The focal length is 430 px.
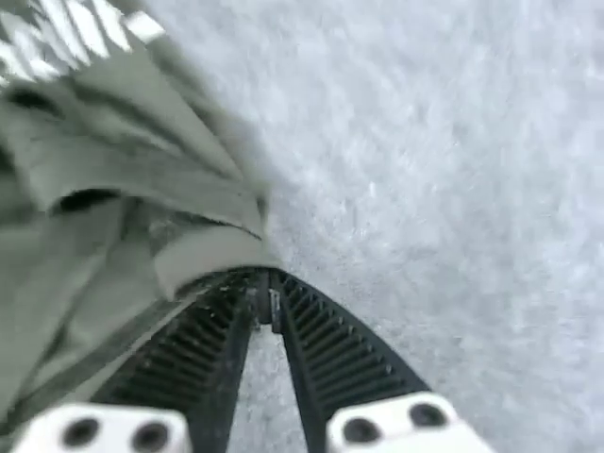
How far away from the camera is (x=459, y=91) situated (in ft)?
0.526

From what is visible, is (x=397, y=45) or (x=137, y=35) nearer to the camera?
(x=137, y=35)

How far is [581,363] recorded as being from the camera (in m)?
0.209

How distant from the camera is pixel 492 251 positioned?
18.2 cm

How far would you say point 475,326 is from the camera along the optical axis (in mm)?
191

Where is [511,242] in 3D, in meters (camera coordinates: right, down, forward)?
(0.091, 0.009, 0.183)

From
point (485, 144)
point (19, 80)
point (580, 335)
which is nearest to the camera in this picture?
point (19, 80)

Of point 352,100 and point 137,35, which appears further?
point 352,100

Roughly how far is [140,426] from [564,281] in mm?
191

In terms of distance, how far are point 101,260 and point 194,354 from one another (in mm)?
68

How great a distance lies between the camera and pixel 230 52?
143mm

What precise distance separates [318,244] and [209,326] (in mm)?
70

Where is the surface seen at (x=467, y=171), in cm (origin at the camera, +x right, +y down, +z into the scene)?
(6.7, -2.0, 17.0)

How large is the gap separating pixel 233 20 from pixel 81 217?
0.081m

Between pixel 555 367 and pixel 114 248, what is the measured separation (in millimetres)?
205

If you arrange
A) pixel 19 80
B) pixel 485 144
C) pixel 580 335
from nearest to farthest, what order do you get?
pixel 19 80 < pixel 485 144 < pixel 580 335

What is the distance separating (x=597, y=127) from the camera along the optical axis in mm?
175

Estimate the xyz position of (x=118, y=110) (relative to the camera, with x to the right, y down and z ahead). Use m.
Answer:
(-0.054, -0.033, 0.130)

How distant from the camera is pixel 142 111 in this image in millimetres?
129

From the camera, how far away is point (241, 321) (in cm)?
11.3

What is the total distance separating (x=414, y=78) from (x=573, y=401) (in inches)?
7.15

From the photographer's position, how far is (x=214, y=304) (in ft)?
0.379

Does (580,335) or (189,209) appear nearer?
(189,209)
